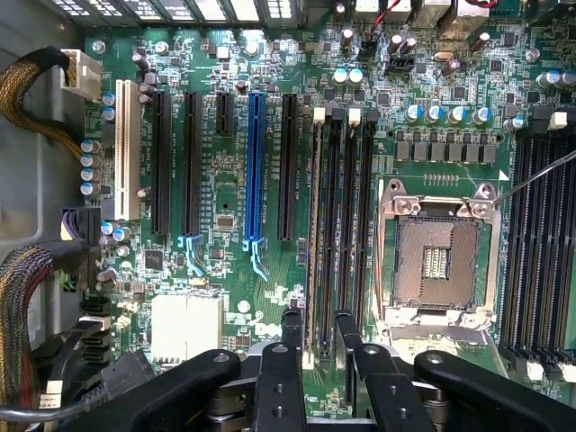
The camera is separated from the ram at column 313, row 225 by 0.22m.
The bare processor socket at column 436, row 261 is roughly 0.05m across.
